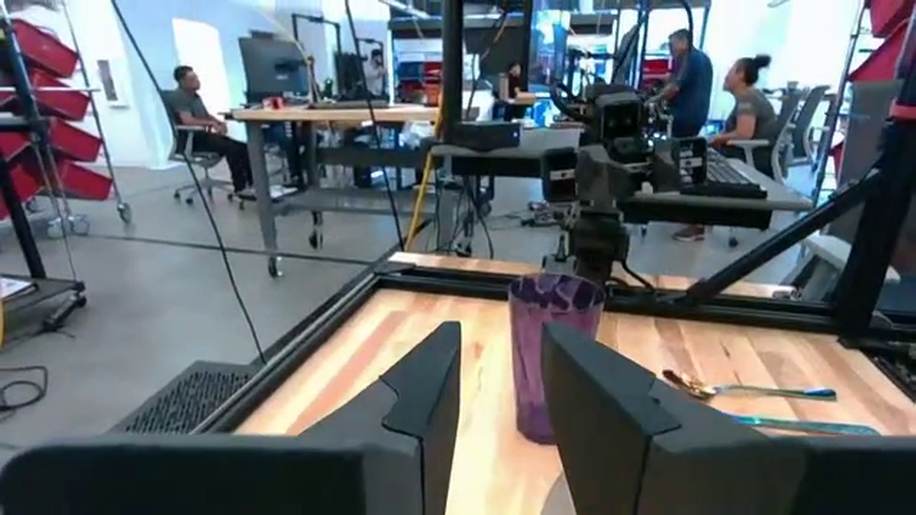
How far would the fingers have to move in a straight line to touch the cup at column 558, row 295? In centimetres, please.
37.2
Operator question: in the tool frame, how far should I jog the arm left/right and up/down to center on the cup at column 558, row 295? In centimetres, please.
right 8.7, then down 13.7
